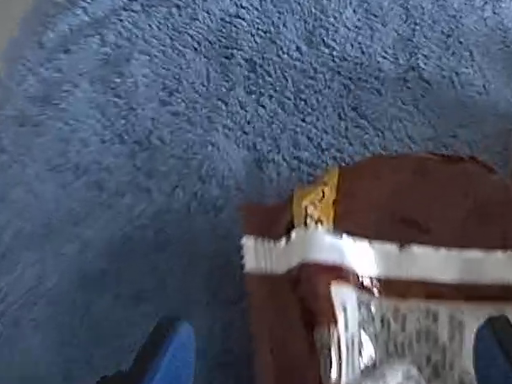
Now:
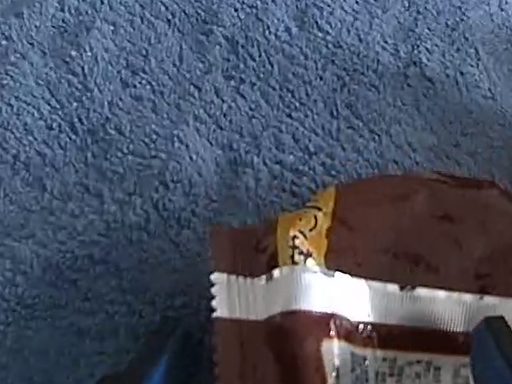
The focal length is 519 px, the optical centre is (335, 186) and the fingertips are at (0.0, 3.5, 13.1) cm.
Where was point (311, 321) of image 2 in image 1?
[322, 270]
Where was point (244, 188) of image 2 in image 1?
[267, 179]
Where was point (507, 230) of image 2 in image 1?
[489, 195]
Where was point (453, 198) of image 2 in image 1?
[440, 172]
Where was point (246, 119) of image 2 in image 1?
[267, 125]
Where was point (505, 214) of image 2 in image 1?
[487, 182]
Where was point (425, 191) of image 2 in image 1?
[416, 167]
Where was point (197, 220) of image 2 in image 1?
[230, 205]
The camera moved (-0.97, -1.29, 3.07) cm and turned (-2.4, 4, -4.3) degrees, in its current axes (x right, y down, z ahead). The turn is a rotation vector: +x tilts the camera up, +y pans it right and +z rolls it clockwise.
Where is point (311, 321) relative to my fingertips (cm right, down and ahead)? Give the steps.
Match in image 1: (322, 270)
Lens distortion: small
Corrected for the turn = (322, 270) rotated by (2.4, -4, 4.3) degrees = (280, 246)
Disparity in y = 246 - 321 = -75 px
Pixels from centre = 246 - 186 = 60 px
Depth = (focal length × move down - pixels from centre × move ahead) / disparity = (519 × (-1.29) - 60 × 3.07) / (-75) = (-669.51 - 184.2) / (-75) = -853.71 / (-75) = 11.4 cm
Right of the camera = (x - centre x) × depth / focal length = (311 - 335) × 11.4 / 519 = -0.5 cm
Down from the camera = (y - centre y) × depth / focal length = (321 - 186) × 11.4 / 519 = 3.0 cm
Offset = (right, down, depth) - fingertips = (-0.5, 3.0, 11.4) - (0.0, 3.5, 13.1) = (-0.5, -0.5, -1.7) cm
Between the fingers? yes
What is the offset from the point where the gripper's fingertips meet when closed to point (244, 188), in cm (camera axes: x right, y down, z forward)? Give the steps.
Match in image 1: (267, 179)
Lens distortion: small
Corrected for the turn = (267, 179) rotated by (2.4, -4, 4.3) degrees = (231, 151)
Disparity in y = 151 - 188 = -37 px
Pixels from centre = 151 - 186 = -35 px
Depth = (focal length × move down - pixels from centre × move ahead) / disparity = (519 × (-1.29) - (-35) × 3.07) / (-37) = (-669.51 - (-107.45)) / (-37) = -562.06 / (-37) = 15.2 cm
Right of the camera = (x - centre x) × depth / focal length = (244 - 335) × 15.2 / 519 = -2.7 cm
Down from the camera = (y - centre y) × depth / focal length = (188 - 186) × 15.2 / 519 = 0.1 cm
Offset = (right, down, depth) - fingertips = (-2.7, 0.1, 15.2) - (0.0, 3.5, 13.1) = (-2.7, -3.4, 2.1) cm
Between the fingers? no
